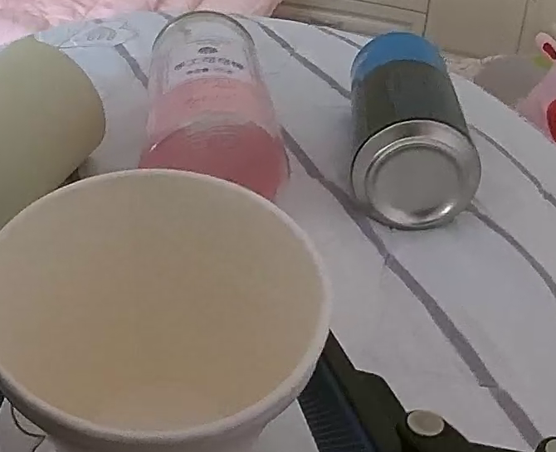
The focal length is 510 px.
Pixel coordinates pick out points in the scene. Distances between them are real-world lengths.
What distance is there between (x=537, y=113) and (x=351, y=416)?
60.2 centimetres

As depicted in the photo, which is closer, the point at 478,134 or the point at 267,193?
the point at 267,193

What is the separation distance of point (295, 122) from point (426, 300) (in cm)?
15.1

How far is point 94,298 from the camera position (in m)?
0.11

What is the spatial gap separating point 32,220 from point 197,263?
0.04 meters

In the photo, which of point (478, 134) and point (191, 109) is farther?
point (478, 134)

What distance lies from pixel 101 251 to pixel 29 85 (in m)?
0.14

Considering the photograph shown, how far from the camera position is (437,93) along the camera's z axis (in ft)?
0.80

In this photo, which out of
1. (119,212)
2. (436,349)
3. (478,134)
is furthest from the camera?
(478,134)

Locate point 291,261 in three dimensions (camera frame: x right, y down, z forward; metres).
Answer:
(0.003, 0.008, 0.111)

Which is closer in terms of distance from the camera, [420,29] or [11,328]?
[11,328]

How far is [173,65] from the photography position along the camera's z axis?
0.24 m

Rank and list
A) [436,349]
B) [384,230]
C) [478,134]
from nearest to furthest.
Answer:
[436,349]
[384,230]
[478,134]

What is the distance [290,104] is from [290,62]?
6.8cm

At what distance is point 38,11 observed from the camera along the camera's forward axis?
897 mm

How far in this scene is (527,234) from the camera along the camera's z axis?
0.26 metres

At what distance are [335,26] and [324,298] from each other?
198.6 centimetres

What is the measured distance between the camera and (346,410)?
90 mm

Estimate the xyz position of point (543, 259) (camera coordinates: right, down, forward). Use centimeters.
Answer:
(14.2, 1.9, 24.4)

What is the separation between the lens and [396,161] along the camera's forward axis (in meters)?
0.23

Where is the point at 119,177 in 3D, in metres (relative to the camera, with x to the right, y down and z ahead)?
(-0.038, -0.012, 0.118)

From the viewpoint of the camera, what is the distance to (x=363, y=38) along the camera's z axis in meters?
0.44

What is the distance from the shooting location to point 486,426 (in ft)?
0.57
